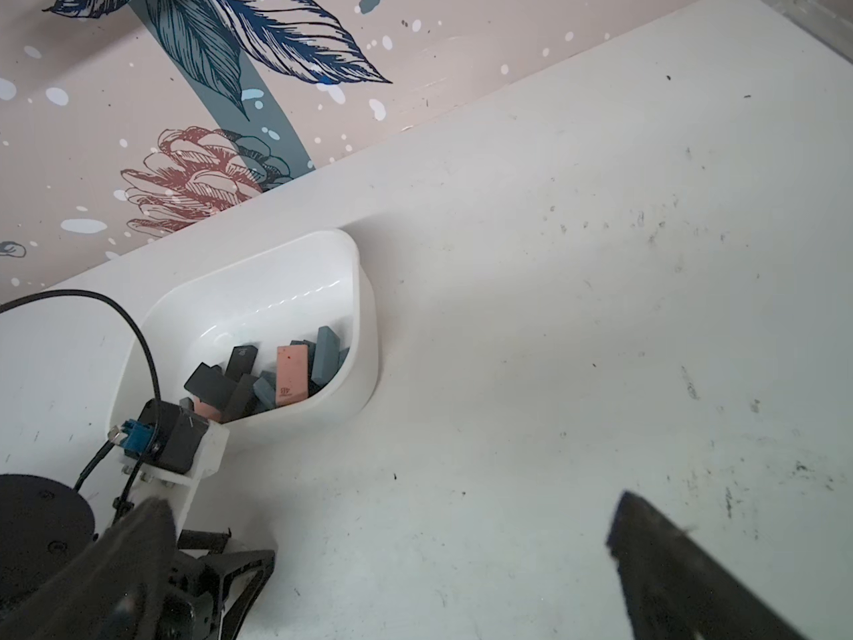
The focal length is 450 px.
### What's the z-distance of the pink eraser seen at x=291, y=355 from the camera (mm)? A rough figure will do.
About 374 millimetres

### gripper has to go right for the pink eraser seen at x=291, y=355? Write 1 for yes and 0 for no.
0

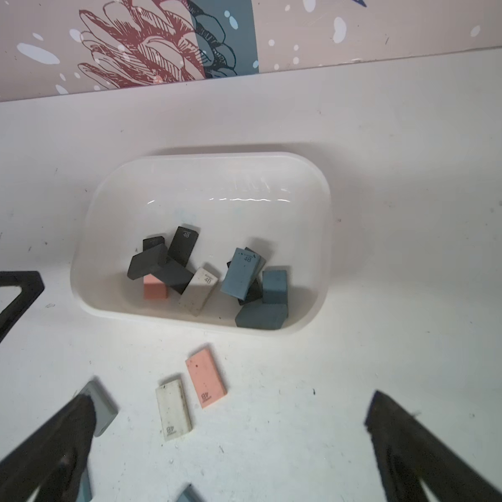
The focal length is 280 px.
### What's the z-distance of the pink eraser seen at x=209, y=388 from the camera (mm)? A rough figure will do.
About 266 millimetres

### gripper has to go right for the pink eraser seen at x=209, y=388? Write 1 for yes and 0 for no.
0

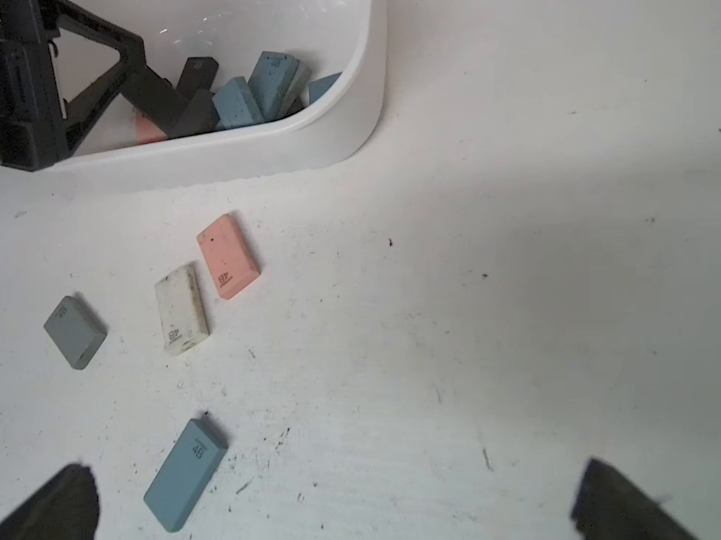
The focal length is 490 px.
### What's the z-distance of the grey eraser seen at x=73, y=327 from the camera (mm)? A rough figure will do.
About 323 millimetres

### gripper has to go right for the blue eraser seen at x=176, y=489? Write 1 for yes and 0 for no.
0

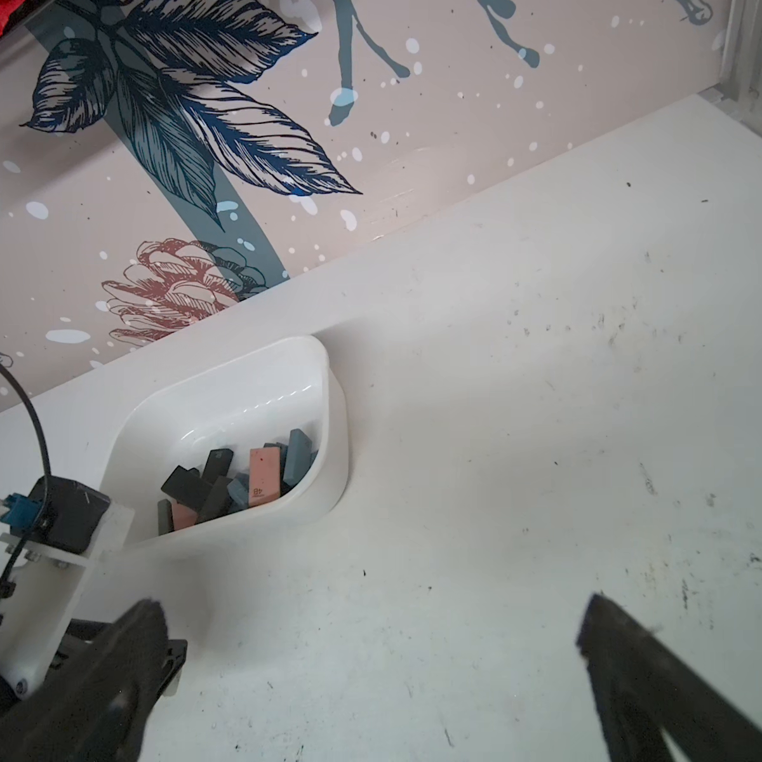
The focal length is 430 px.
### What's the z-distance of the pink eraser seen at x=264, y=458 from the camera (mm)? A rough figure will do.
About 365 millimetres

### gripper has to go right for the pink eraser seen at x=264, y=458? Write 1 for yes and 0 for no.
0

